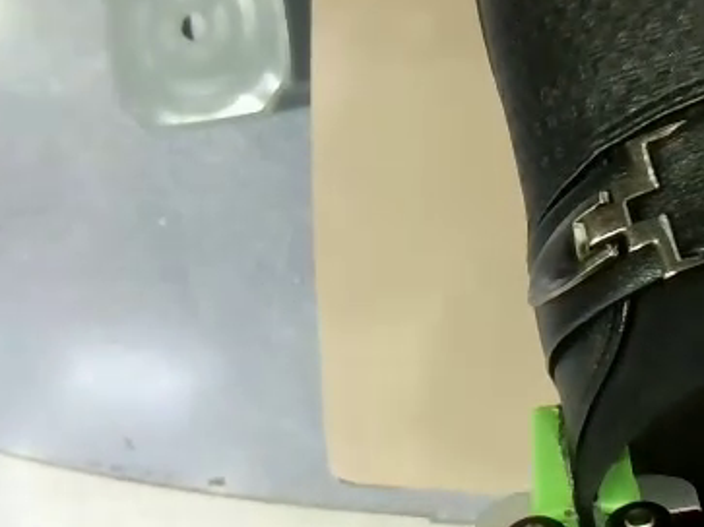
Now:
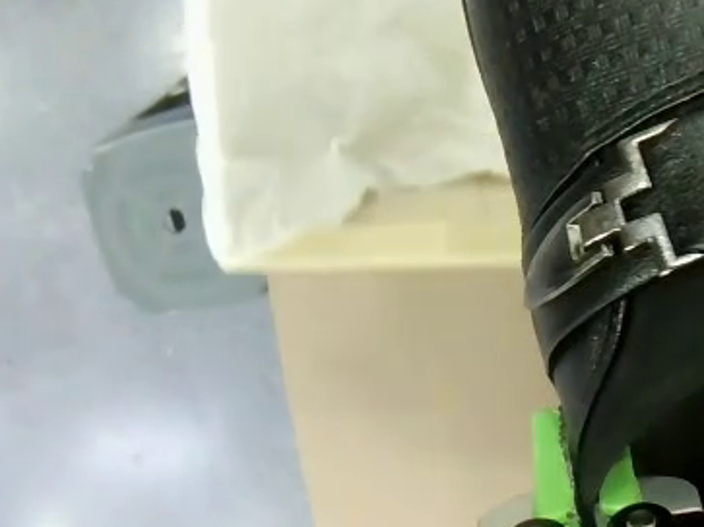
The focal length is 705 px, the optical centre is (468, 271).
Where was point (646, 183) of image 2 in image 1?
moved
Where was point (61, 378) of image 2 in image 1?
[47, 248]
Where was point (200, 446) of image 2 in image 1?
[184, 331]
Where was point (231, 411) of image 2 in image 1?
[221, 293]
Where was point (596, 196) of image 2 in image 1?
moved
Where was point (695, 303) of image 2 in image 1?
on the gripper
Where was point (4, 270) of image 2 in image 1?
[5, 127]
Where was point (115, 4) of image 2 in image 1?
out of view
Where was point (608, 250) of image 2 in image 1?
moved
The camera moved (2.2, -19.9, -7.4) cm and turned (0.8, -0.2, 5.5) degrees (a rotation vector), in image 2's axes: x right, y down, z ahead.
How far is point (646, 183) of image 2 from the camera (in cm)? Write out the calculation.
In image 1: it moved, so can't triangulate
Estimated depth ≈ 10.8 cm
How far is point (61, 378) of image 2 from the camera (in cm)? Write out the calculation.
In image 1: (47, 248)
Lens distortion: too large to triangulate
Estimated depth ≈ 149.2 cm
